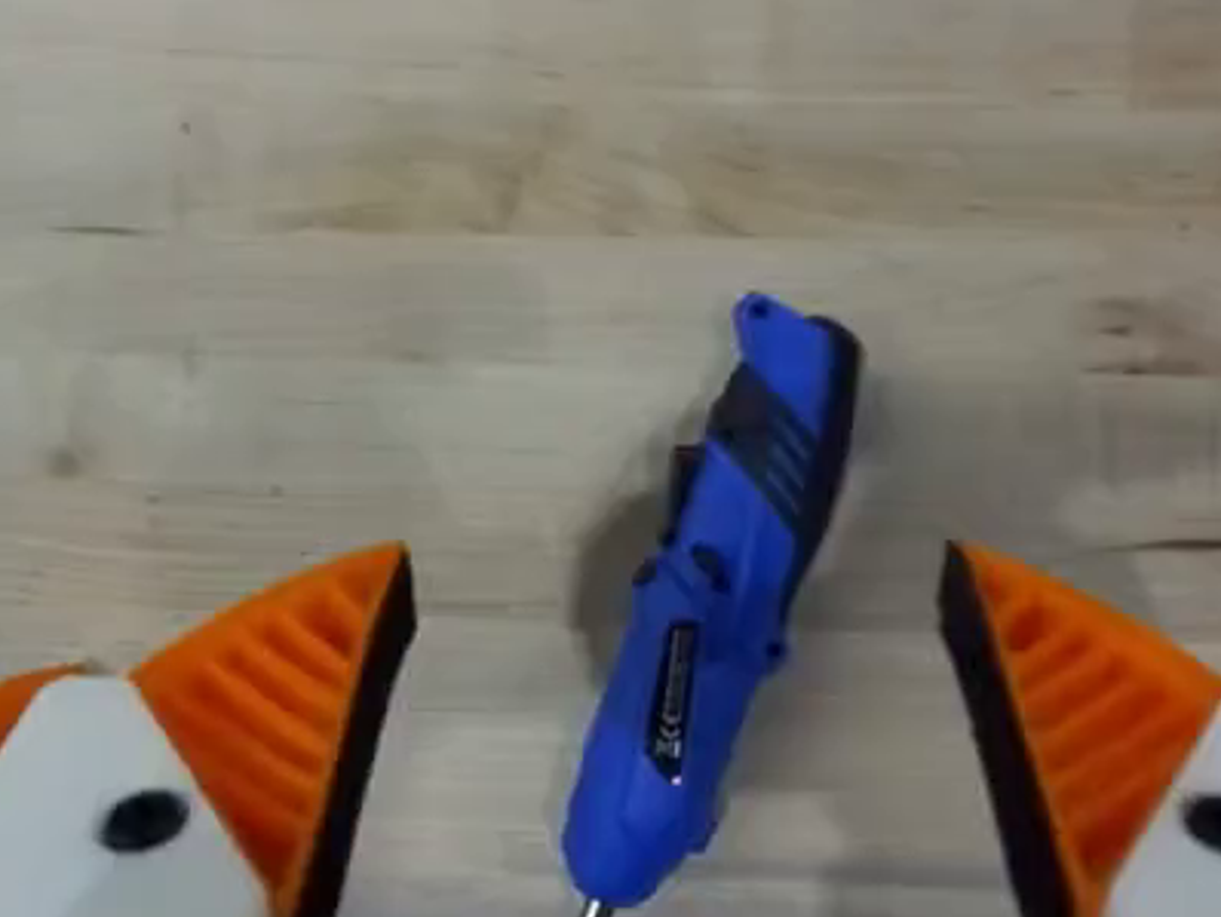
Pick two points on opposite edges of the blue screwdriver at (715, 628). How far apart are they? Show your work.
True size ≈ 5.2 cm
Endpoints: (633, 600), (781, 652)
Apparent size = √((781 − 633)² + (652 − 600)²) = 157 px
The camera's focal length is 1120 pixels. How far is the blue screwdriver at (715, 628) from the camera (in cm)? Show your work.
Depth = focal length × true size ÷ apparent size = 1120 × 5.2 ÷ 157 = 37.1 cm
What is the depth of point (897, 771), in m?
0.394
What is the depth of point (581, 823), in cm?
36.1
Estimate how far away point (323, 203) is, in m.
0.402
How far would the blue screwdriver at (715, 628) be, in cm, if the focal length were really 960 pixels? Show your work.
Depth = focal length × true size ÷ apparent size = 960 × 5.2 ÷ 157 = 31.8 cm
